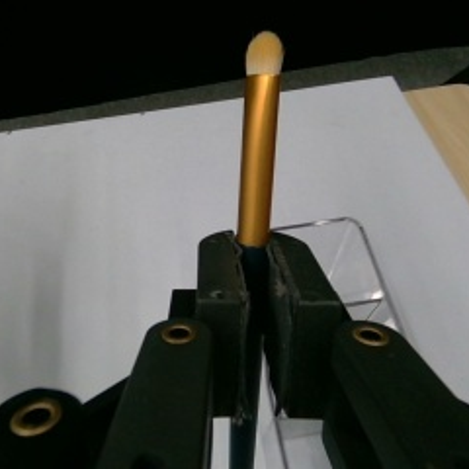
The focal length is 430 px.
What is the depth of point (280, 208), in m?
0.34
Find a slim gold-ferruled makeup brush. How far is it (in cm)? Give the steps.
Position in the image: (266, 53)
Edges: (254, 245), (266, 33)
Size in pixels = √((266 - 254)² + (245 - 33)²) = 212 px
Real size ≈ 4.4 cm
Depth = focal length × real size / size in pixels = 430 × 4.4 / 212 = 8.9 cm
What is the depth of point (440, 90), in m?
0.44
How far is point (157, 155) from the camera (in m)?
0.38
